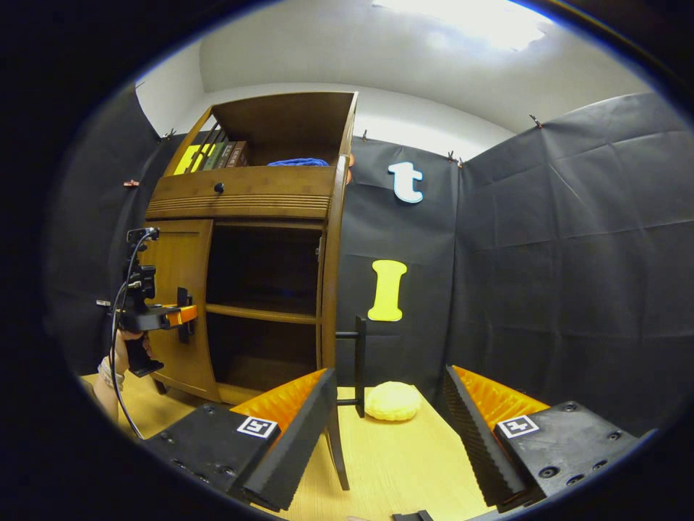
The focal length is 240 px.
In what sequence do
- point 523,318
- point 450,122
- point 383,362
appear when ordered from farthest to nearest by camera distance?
point 450,122, point 383,362, point 523,318

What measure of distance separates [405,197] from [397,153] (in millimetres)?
377

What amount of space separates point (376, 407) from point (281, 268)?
0.651m

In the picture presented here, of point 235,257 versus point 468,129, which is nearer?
point 235,257

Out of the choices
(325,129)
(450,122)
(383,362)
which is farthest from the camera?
(450,122)

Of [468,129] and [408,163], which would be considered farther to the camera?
[468,129]

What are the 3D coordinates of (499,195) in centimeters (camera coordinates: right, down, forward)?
(72.6, -37.3, 90.9)

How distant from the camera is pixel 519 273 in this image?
741 mm

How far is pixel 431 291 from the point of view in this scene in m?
1.152

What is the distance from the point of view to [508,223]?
2.737 feet

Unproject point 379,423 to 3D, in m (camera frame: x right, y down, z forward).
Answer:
(0.069, 0.561, 0.535)

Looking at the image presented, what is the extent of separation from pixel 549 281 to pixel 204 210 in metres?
1.110

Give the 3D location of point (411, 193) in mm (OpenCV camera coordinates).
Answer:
(352, -432, 1214)

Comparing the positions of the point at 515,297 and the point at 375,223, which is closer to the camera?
the point at 515,297

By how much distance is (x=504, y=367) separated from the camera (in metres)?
0.698

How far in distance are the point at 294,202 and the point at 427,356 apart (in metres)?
1.101

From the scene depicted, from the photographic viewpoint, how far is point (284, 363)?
854 mm

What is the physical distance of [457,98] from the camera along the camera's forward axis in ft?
5.275

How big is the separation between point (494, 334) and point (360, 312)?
0.653 m

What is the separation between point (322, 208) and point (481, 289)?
86.8cm

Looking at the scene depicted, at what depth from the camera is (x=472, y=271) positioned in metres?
1.028

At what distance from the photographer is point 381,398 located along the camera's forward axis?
22.75 inches

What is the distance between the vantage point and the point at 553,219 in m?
0.595
